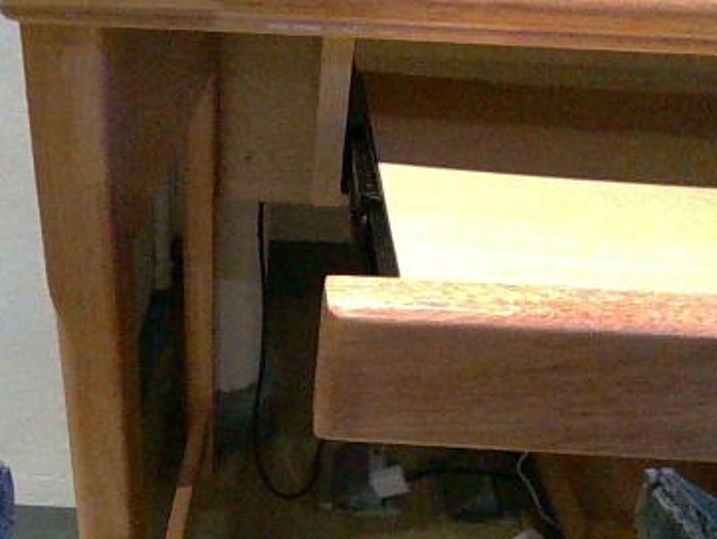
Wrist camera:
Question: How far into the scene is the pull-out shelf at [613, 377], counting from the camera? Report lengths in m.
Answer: 0.221

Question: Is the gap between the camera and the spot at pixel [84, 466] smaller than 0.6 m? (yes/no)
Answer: yes

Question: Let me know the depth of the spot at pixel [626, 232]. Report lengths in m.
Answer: 0.315

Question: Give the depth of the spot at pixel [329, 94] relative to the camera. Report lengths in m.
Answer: 0.357

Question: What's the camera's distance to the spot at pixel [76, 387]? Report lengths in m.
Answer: 0.424

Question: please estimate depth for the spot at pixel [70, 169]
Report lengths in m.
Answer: 0.364

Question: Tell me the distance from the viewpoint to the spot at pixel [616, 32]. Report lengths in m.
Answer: 0.333

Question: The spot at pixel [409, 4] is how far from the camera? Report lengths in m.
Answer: 0.319

